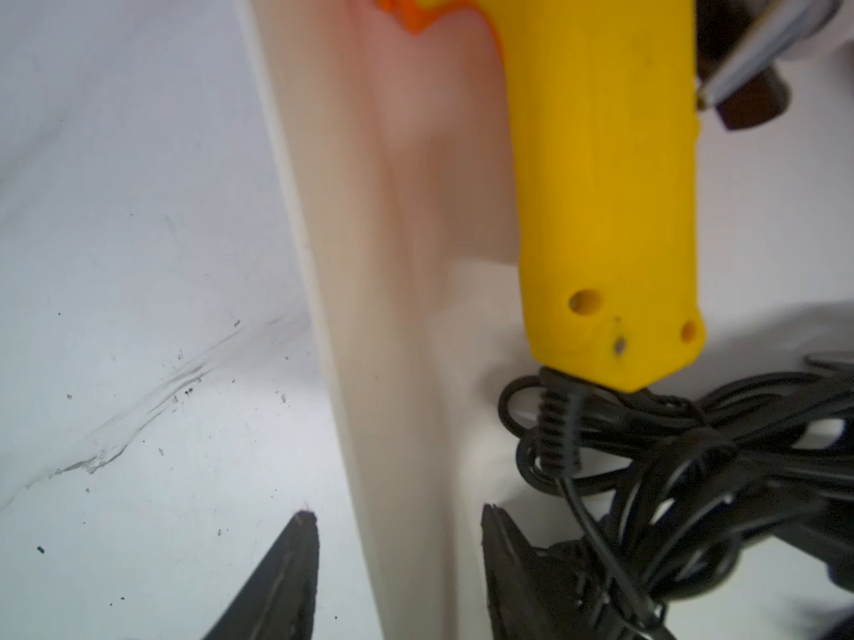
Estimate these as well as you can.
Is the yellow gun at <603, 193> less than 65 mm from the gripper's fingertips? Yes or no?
No.
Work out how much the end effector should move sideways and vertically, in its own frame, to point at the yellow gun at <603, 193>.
Right 41 mm, up 78 mm.
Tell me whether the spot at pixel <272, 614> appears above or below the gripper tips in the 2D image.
Below.
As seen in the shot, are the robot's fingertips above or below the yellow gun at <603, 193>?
Below.
